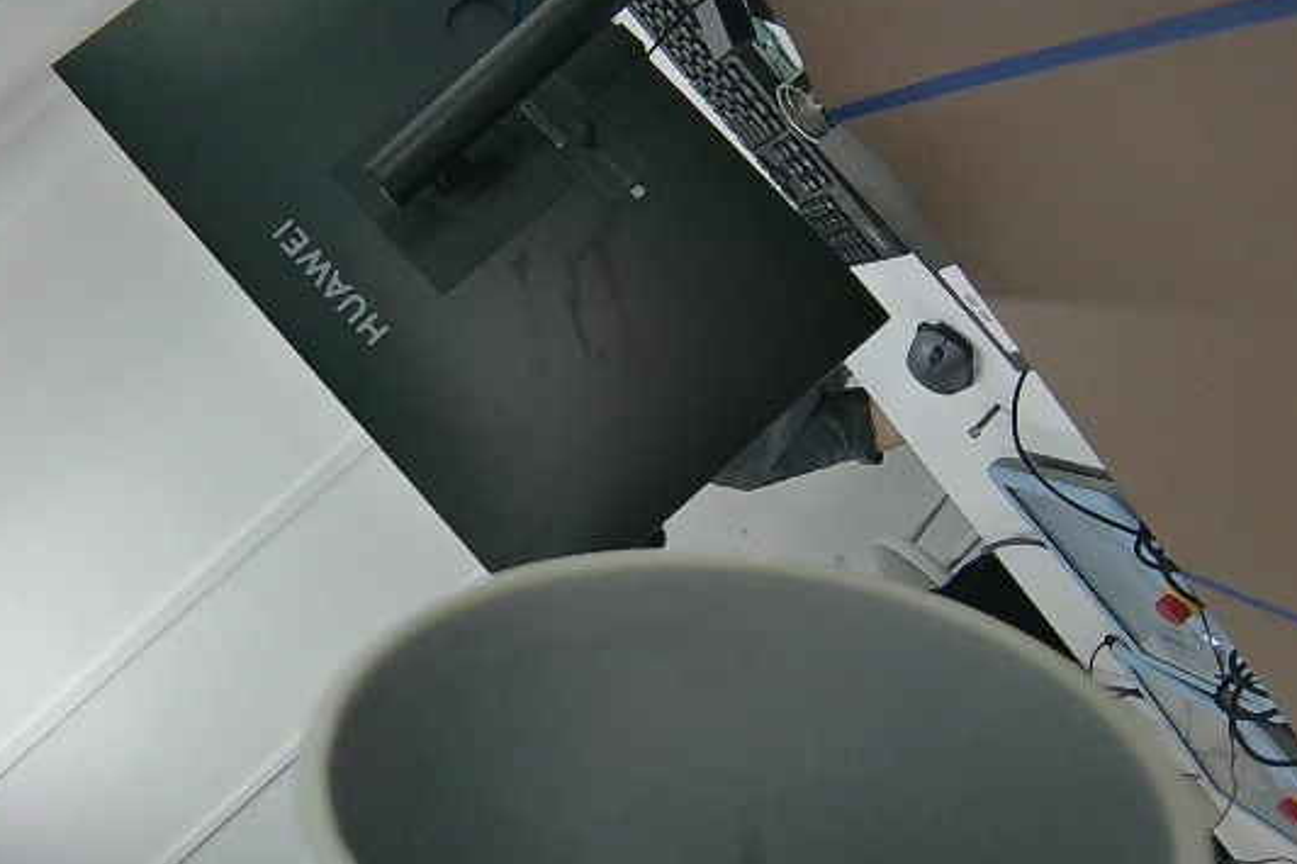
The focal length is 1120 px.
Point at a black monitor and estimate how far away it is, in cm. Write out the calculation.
Position in the image: (473, 271)
Endpoints: (296, 349), (639, 46)
Apparent span = sqrt((639 - 296)**2 + (349 - 46)**2) = 458 px
Real span ~ 31.5 cm
Depth = focal length * real span / apparent span = 1120 * 31.5 / 458 = 77.0 cm
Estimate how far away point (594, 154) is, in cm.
76.9
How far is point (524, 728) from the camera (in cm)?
14.9
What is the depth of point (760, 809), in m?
0.15
